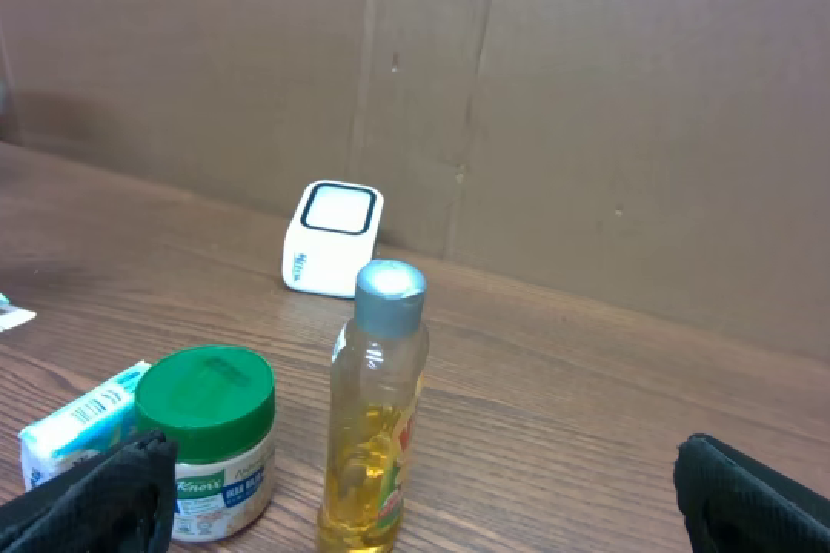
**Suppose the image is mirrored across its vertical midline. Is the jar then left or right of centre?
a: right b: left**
a

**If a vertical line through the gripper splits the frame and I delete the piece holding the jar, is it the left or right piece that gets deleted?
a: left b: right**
a

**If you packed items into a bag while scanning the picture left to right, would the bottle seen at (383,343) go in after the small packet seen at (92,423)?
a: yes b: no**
a

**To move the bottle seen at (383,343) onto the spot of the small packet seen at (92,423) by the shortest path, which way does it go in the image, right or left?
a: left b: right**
a

